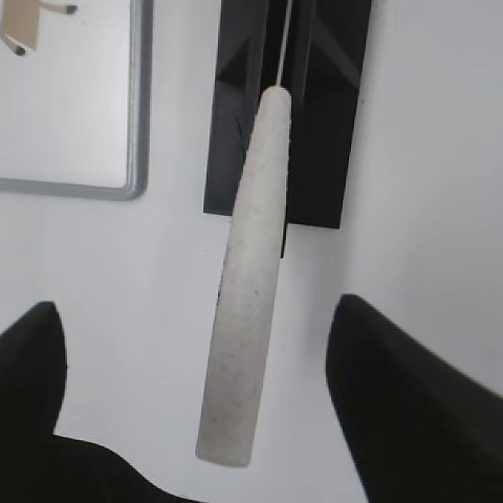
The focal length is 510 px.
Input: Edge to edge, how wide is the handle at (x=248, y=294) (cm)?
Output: 1.8 centimetres
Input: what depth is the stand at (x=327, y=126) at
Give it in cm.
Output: 28.2 centimetres
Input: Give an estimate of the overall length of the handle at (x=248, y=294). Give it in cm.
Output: 12.7 centimetres
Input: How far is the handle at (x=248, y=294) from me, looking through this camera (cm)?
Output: 16.6 centimetres
